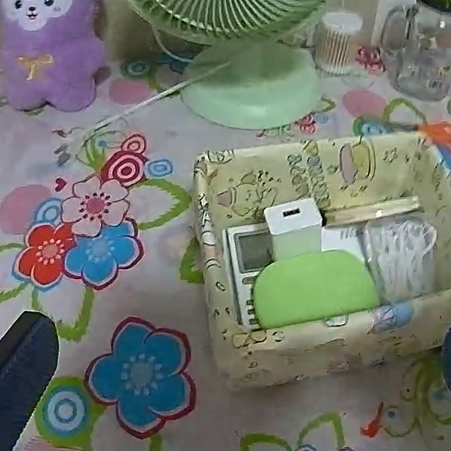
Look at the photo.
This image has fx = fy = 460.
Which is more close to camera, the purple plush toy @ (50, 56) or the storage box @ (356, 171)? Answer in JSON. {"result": "storage box"}
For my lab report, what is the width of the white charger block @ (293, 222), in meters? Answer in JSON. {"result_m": 0.040}
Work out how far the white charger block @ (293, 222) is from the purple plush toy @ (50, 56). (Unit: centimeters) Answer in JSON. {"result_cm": 34.5}
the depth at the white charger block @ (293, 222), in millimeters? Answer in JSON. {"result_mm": 337}
